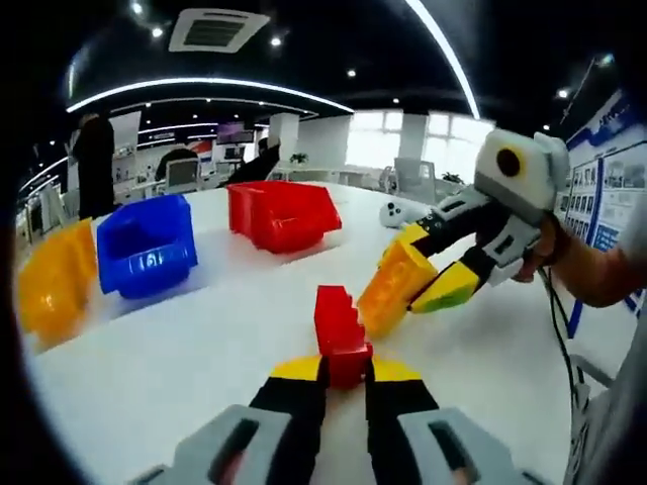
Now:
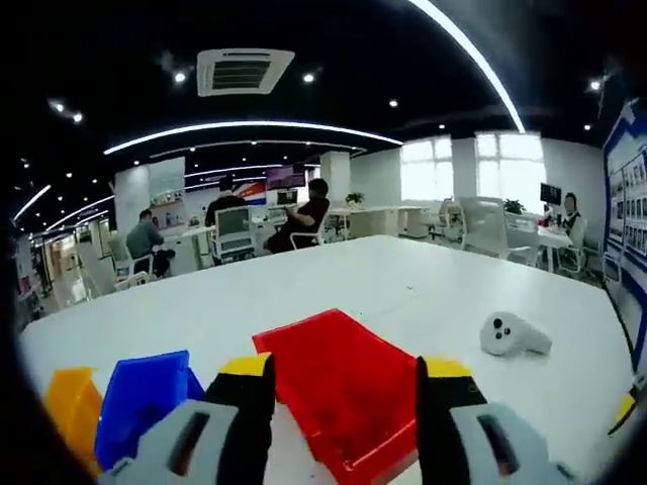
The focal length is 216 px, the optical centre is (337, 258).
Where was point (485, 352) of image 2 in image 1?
[383, 225]
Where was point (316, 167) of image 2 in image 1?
[265, 127]
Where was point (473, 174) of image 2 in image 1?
[420, 148]
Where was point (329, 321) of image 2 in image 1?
[270, 185]
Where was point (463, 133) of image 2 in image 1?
[415, 109]
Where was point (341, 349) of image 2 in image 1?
[276, 201]
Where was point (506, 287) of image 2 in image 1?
hidden
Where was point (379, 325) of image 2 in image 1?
hidden
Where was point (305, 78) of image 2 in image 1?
[273, 41]
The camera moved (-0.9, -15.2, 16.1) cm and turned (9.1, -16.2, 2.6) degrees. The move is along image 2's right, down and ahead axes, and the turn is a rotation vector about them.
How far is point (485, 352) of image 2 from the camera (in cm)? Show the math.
Match in image 1: (383, 225)
Lens distortion: too large to triangulate
Estimated depth ≈ 25.3 cm
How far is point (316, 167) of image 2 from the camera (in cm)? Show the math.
Match in image 1: (265, 127)
Lens distortion: too large to triangulate
Estimated depth ≈ 468.5 cm
